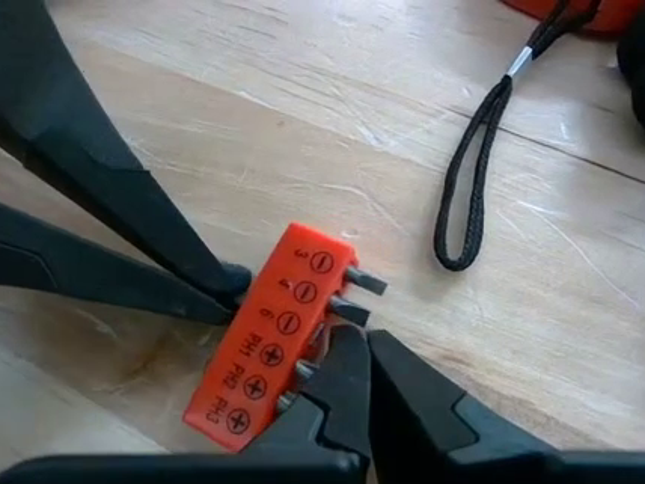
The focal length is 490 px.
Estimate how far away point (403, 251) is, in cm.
11.9
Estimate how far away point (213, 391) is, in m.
0.103
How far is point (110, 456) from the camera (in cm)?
3.5
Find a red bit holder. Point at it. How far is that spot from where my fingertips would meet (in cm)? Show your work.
Where the fingertips would meet: at (371, 355), depth ≈ 10.9 cm
Red bit holder: at (309, 272), depth ≈ 10.6 cm
Ahead = object depth - fingertip depth = 10.6 - 10.9 = -0.3 cm
Right of the fingertips ≈ -1.4 cm
Down from the fingertips ≈ -1.9 cm
Distance = sqrt(ahead^2 + right^2 + down^2) = sqrt((-0.3)^2 + (-1.4)^2 + (-1.9)^2) = 2.4 cm
